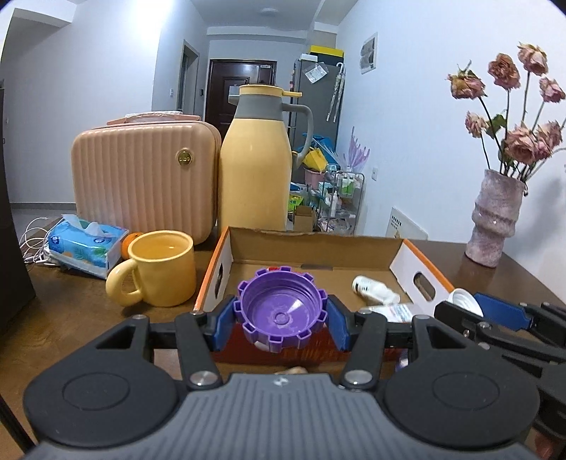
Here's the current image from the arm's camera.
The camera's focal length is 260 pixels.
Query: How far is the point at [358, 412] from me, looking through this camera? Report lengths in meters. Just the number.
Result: 0.047
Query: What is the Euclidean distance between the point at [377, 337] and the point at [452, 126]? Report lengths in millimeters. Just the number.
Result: 1263
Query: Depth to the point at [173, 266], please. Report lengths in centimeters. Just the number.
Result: 32.0
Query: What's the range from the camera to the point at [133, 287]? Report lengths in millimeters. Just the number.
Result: 354
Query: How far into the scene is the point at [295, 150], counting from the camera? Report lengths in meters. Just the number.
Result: 2.843
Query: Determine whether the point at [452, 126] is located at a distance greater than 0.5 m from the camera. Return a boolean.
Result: True
